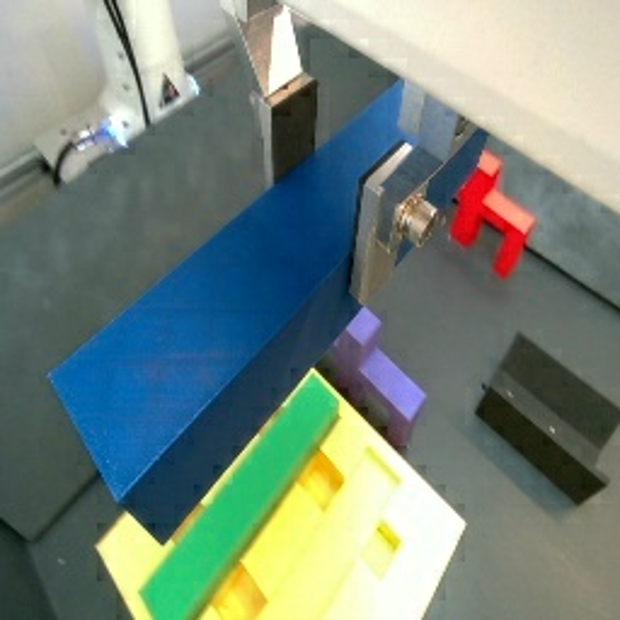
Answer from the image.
By how much does the camera's distance to the spot at [39, 408] exceed its distance to the spot at [207, 359]? Tell me briefly.
=> Close to 272 mm.
Find the distance between the spot at [117, 233] and the camera. Answer in a sentence.
=> It's 415 mm away.
Tell me the distance from the viewpoint to the spot at [395, 165]. Tell me briefly.
=> Around 109 mm.
camera-to-spot at [49, 316] minus camera-to-spot at [129, 337]? Answer in a sentence.
=> I'd say 275 mm.
Depth reading at the spot at [25, 81]? Answer in a sentence.
=> Its depth is about 728 mm.
The spot at [49, 316] from the spot at [395, 165], distance? Answer in a sentence.
=> The distance is about 394 mm.
What's the as-the-crow-flies distance from the spot at [25, 81] to the spot at [207, 359]? Answer in a sentence.
=> I get 878 mm.
